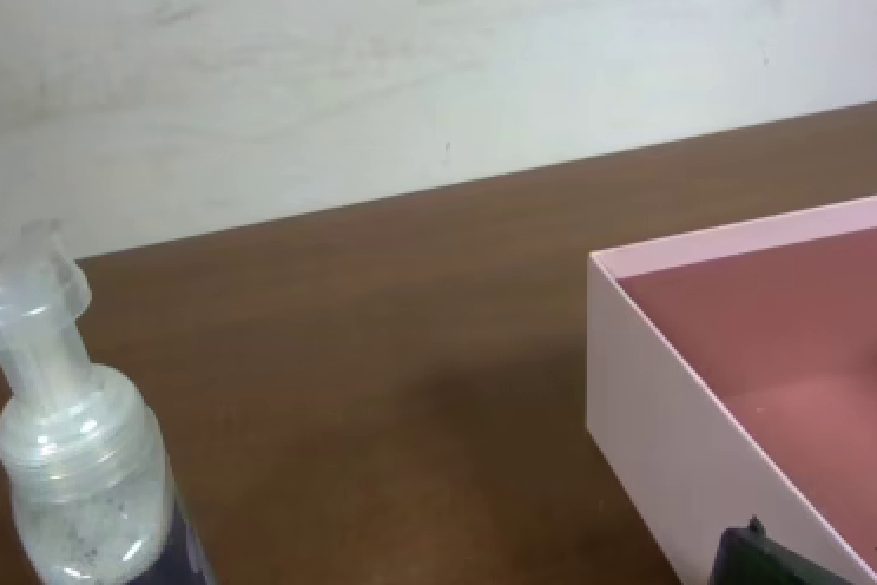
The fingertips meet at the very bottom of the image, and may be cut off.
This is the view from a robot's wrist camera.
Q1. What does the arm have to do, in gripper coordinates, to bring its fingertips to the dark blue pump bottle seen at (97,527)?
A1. 2.5 in left, 2.7 in down and 3.3 in forward

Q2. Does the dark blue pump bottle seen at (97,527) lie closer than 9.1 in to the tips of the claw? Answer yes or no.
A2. Yes

